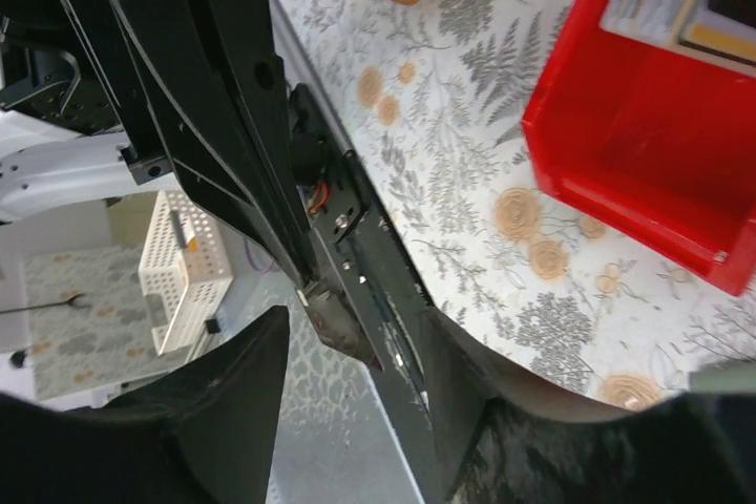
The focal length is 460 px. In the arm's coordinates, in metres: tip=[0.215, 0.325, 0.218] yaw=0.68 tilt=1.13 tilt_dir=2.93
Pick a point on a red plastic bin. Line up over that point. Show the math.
Red plastic bin: pixel (659, 131)
Where the gripper would land: (636, 266)
Gap right in the picture ≈ 0.009 m
Gap up in the picture ≈ 0.079 m
Picture right, in the arm's axes = (cos(yaw), sin(yaw)) = (cos(0.68), sin(0.68)) = (0.778, 0.629)
Picture up, in the arm's axes = (-sin(yaw), cos(yaw)) = (-0.629, 0.778)
Move = gap right × picture right + gap up × picture up = 0.009 × (0.778, 0.629) + 0.079 × (-0.629, 0.778) = (-0.043, 0.067) m
New position = tip + move = (0.215, 0.325) + (-0.043, 0.067) = (0.172, 0.392) m
Length of the move = √((-0.043)² + 0.067²) = 0.080 m
Lined up before moving (within 0.02 m)? 0.080 ≥ 0.02, so no
